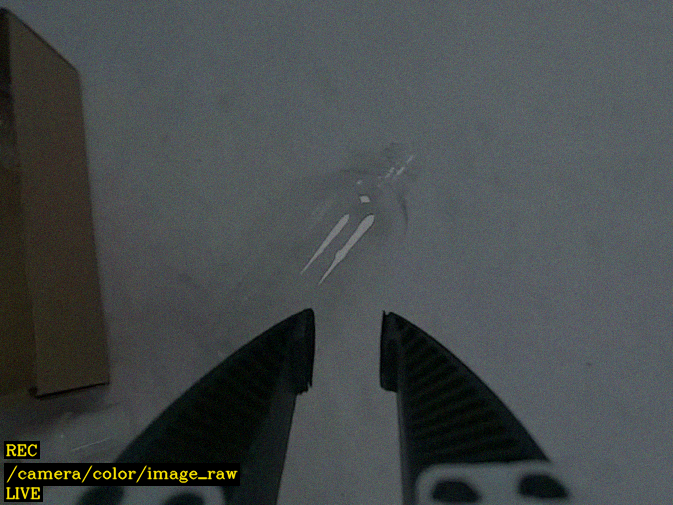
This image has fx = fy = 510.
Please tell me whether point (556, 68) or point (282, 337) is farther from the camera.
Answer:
Point (556, 68).
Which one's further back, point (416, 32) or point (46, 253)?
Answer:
Point (416, 32).
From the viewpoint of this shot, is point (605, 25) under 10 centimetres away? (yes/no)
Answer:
No.
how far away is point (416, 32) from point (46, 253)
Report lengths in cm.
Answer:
19.5 centimetres.
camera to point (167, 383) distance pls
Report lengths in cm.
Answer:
23.4 centimetres.
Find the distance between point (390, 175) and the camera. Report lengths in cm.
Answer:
24.2 centimetres.
